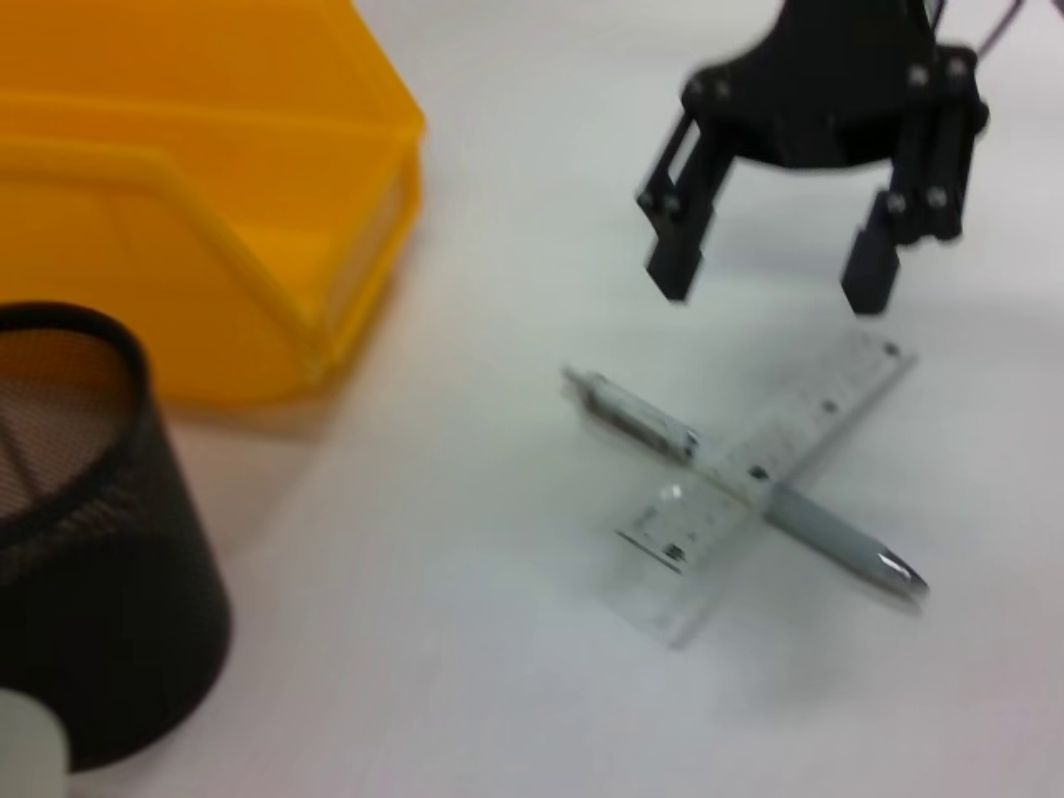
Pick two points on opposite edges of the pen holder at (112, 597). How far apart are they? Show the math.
Actual span ≈ 12.1 cm
Edges: (115, 323), (115, 758)
Span in the image = 758 − 323 = 435 px
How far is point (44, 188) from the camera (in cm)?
31.8
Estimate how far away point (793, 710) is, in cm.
29.3
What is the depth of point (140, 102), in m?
0.440
